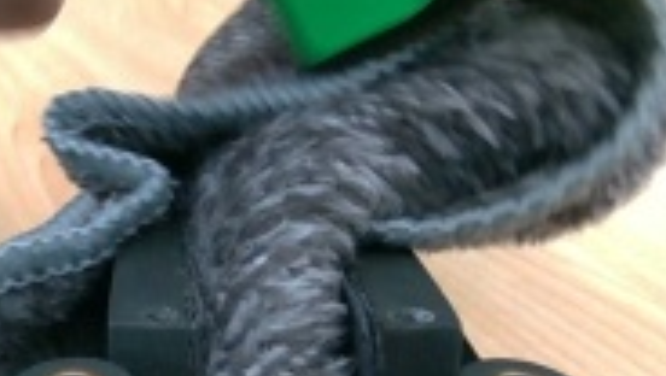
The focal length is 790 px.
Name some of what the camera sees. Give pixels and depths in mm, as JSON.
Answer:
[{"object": "fuzzy grey cloth", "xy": [273, 254], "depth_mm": 86}]

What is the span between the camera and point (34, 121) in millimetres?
310

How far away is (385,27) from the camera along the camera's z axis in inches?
3.39

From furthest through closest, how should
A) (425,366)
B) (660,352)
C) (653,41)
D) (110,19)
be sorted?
(110,19)
(660,352)
(653,41)
(425,366)

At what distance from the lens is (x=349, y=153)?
0.307ft

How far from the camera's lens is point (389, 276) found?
0.282 ft

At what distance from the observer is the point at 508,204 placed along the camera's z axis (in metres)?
0.095

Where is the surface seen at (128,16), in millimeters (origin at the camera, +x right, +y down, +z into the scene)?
(-104, -88, 392)

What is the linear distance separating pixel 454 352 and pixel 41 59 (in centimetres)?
31.7

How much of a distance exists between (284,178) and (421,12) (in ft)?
0.077

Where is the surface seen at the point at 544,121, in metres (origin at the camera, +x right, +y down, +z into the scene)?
(0.024, -0.008, 0.097)

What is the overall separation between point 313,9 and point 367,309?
3.2 centimetres

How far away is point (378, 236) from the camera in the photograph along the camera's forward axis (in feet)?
0.300

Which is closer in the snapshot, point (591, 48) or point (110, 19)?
point (591, 48)

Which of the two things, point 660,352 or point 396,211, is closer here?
point 396,211

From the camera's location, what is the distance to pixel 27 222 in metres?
0.260

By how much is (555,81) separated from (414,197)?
2.1 centimetres

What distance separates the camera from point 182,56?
0.366 m
